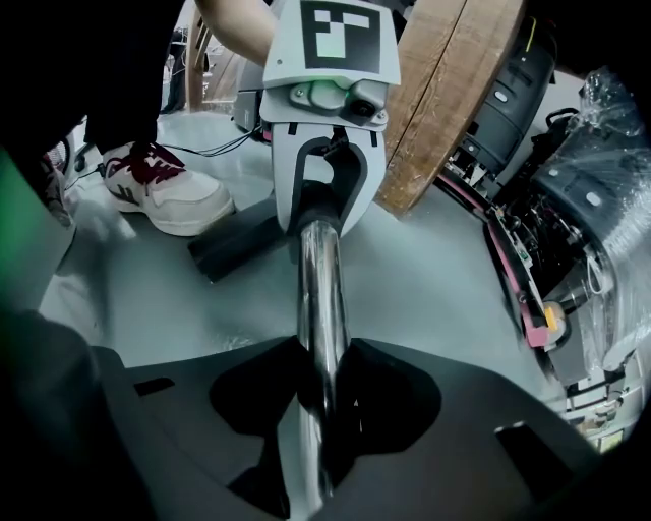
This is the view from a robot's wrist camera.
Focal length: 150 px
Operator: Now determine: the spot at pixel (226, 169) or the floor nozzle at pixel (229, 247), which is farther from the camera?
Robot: The more distant is the spot at pixel (226, 169).
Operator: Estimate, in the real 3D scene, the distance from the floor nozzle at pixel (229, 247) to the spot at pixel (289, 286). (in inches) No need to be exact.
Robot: 3in
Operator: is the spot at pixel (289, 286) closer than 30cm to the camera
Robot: Yep
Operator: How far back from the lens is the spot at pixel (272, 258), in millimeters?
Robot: I'd say 177mm.
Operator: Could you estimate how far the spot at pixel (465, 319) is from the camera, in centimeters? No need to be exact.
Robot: 20cm from the camera.
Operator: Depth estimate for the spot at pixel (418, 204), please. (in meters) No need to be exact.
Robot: Looks like 0.39m.
